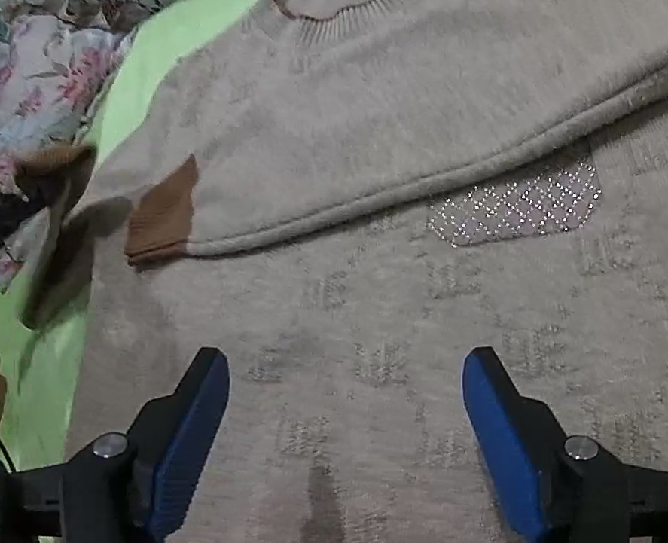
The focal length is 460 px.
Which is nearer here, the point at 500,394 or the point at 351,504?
the point at 500,394

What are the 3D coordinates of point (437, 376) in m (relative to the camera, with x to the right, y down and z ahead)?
(0.041, 0.043, 0.182)

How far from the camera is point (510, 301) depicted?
177 mm

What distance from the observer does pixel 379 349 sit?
20.2 cm

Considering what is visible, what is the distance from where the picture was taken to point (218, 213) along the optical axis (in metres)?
0.319

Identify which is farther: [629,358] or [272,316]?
[272,316]

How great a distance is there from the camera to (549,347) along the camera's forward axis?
160mm

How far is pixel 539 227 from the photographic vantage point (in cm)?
18.2

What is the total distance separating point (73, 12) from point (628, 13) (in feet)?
2.484

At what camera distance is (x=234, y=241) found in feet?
0.959

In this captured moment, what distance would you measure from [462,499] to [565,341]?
70 mm

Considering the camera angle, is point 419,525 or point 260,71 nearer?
point 419,525

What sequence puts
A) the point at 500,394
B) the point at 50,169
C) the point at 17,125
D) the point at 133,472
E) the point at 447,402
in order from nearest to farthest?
the point at 133,472
the point at 500,394
the point at 447,402
the point at 50,169
the point at 17,125

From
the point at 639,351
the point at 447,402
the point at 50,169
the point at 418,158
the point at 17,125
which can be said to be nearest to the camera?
the point at 639,351

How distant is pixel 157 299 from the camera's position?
1.046 ft

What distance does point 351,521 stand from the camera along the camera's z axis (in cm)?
17.2

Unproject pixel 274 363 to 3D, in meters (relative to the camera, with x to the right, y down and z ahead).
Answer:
(-0.030, 0.047, 0.233)

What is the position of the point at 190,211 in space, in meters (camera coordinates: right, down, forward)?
(-0.108, -0.044, 0.337)

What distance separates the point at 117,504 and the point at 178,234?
285 mm

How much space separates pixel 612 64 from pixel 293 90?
23.1cm

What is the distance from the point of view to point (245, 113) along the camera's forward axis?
0.365 meters

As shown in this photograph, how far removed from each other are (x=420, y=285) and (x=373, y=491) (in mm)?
91
